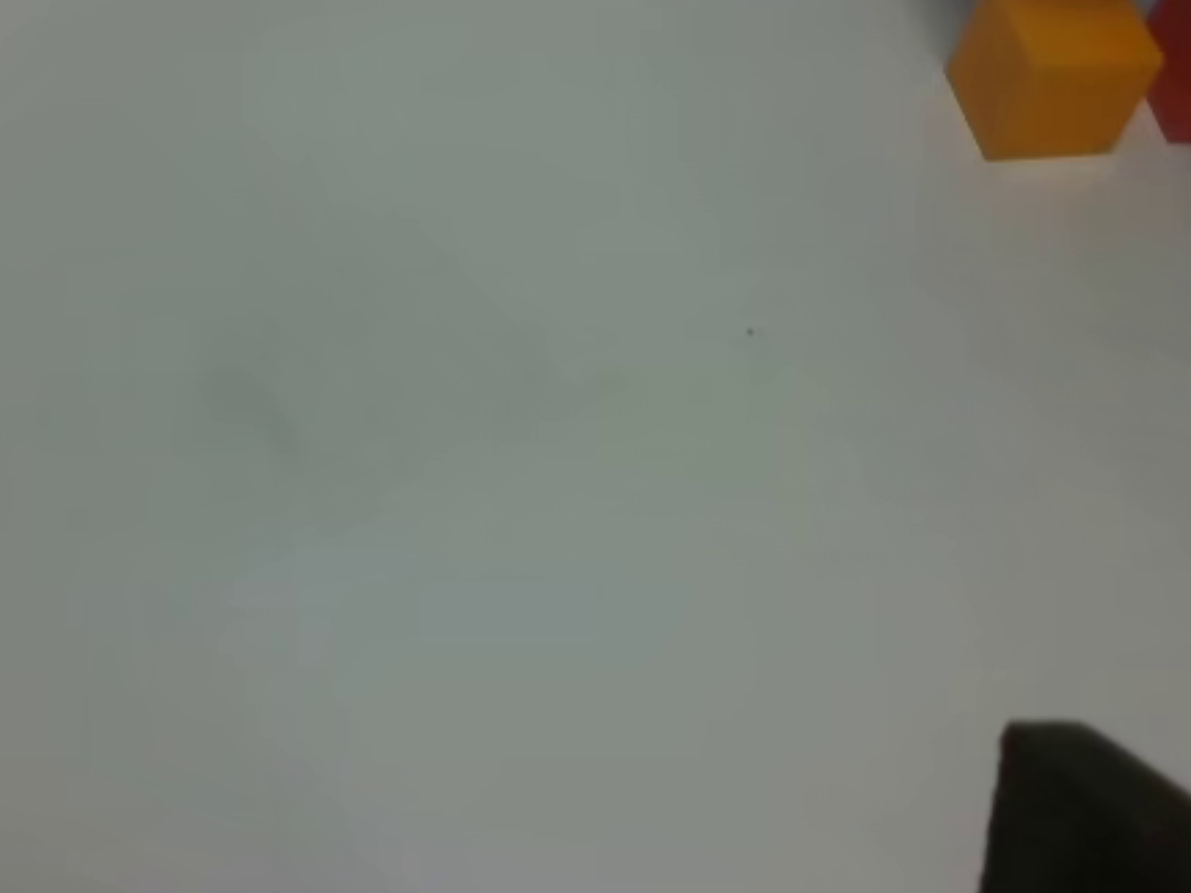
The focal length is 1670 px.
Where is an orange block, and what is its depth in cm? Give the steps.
Location: (1054, 70)
Opposite edges: (949, 64), (1159, 64)
Apparent size = 1159 - 949 = 210 px
Actual size ≈ 5.9 cm
Distance = focal length × actual size / apparent size = 1670 × 5.9 / 210 = 46.9 cm
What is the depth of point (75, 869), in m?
0.355
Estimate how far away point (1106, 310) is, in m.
0.462
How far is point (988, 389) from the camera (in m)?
0.444
